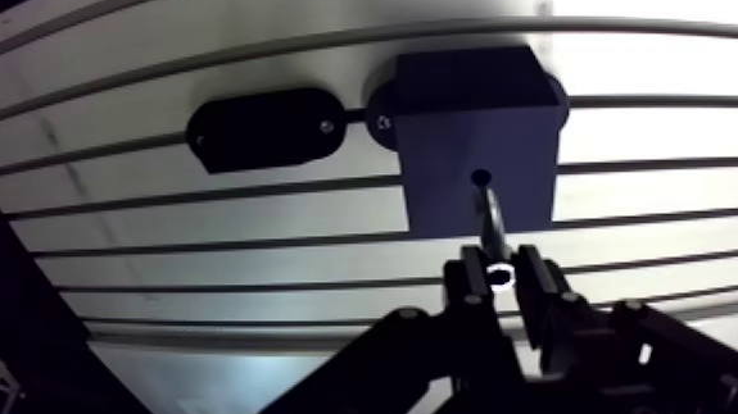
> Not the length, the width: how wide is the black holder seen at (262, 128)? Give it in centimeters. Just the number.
4.5
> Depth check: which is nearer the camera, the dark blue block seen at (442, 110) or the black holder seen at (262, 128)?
dark blue block
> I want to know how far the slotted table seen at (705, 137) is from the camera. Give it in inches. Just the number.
11.4
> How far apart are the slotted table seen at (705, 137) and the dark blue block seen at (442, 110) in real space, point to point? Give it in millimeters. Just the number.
202
